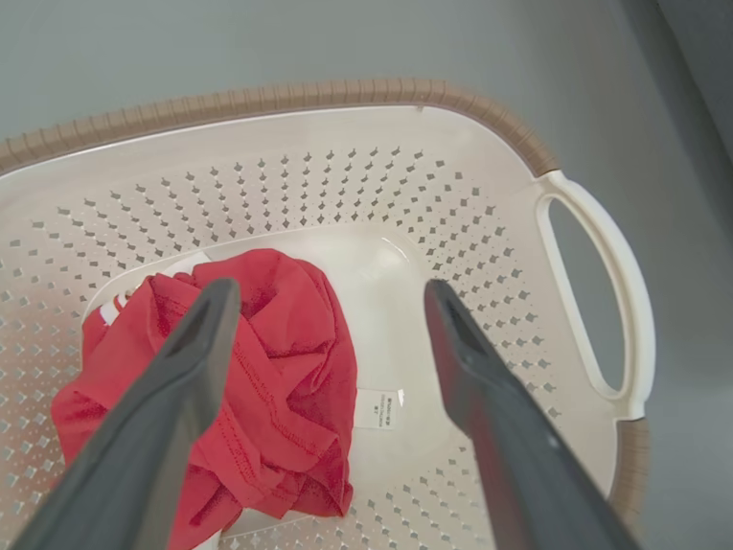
### How far is the basket seen at (x=210, y=107) to the point at (x=623, y=5) (centimeters)?
44.6

### what depth is the basket seen at (x=210, y=107) at
I need it in centimeters.
21.9

### camera to the point at (x=473, y=70) distance pls
I need it in centimeters.
41.8

### How far is the point at (x=456, y=29) to the point at (x=720, y=429) (centimeters)?
41.7

### Need depth of the point at (x=456, y=29) from the camera. I need it in centimeters.
42.2

### which is deeper the point at (x=518, y=289) or the point at (x=720, y=429)
point at (x=720, y=429)

